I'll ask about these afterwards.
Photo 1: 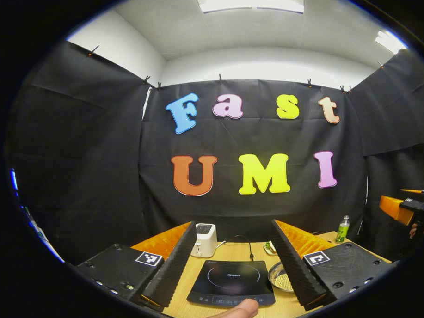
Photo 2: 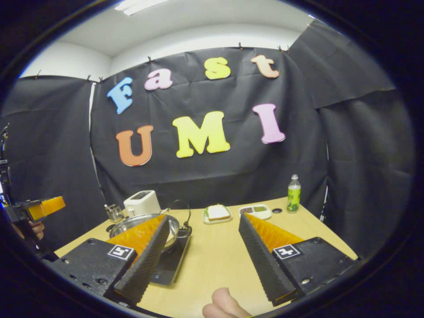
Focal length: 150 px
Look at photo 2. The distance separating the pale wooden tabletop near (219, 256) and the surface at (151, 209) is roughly 50 centimeters.
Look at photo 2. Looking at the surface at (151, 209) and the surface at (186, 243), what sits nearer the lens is the surface at (186, 243).
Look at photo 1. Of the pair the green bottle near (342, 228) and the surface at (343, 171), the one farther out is the surface at (343, 171).
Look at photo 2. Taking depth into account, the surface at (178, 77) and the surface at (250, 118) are 68 centimeters apart.
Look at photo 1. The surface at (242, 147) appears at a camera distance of 96 centimeters.
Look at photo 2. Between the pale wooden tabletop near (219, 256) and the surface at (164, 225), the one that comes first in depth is the surface at (164, 225).
